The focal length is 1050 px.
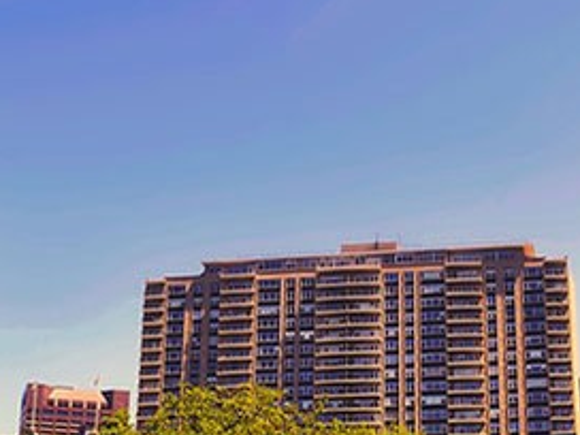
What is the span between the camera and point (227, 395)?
47410 mm

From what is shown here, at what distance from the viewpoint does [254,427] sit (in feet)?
144

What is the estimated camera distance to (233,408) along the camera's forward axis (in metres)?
45.4

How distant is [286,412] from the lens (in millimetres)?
46939

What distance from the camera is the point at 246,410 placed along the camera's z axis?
148 ft
